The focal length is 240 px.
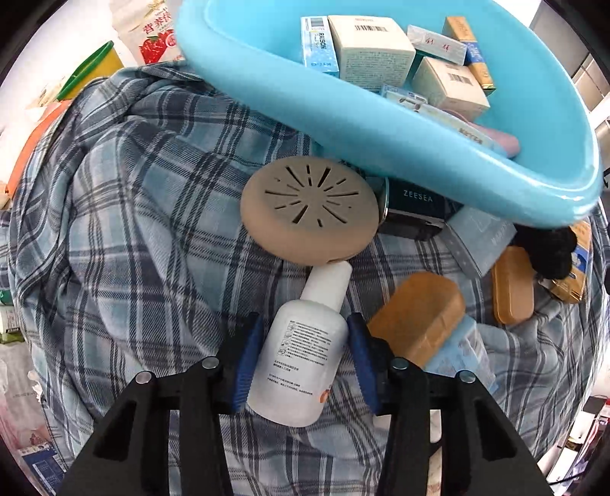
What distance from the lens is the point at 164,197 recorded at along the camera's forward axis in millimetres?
134

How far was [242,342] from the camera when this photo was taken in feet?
0.300

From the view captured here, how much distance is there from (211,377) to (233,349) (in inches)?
0.74

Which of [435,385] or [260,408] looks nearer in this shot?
[435,385]

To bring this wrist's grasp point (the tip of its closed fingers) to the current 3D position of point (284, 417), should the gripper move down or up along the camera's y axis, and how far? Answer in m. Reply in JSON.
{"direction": "down", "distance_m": 0.038}

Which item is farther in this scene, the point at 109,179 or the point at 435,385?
the point at 109,179

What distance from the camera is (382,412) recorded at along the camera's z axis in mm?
62

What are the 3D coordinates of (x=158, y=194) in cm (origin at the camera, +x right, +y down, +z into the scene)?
(-10.0, -4.4, 13.3)

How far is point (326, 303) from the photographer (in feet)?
0.369

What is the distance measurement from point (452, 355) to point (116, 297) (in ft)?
0.739

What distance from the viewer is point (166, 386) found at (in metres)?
0.064

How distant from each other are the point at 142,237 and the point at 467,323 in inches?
8.51

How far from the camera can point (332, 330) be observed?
0.104 m

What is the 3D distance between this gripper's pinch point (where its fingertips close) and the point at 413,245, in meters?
0.093

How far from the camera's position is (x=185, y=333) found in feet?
0.404

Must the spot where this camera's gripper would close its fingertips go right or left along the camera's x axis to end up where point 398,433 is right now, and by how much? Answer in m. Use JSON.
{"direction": "right", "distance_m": 0.024}

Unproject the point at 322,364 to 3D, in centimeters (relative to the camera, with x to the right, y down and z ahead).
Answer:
(0.7, 4.7, 9.9)

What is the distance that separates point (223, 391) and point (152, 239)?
108 mm

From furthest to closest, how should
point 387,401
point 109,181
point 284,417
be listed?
point 109,181, point 284,417, point 387,401

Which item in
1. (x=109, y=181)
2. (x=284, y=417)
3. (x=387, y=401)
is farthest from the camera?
(x=109, y=181)

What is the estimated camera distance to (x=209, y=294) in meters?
0.129

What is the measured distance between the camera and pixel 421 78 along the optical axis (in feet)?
0.512

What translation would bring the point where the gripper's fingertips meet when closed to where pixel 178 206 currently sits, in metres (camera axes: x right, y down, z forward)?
(-0.082, -0.068, 0.004)

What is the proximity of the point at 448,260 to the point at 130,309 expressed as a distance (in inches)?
8.95

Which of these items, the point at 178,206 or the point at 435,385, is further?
the point at 178,206

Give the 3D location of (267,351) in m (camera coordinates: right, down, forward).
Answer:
(-0.018, 0.042, 0.101)
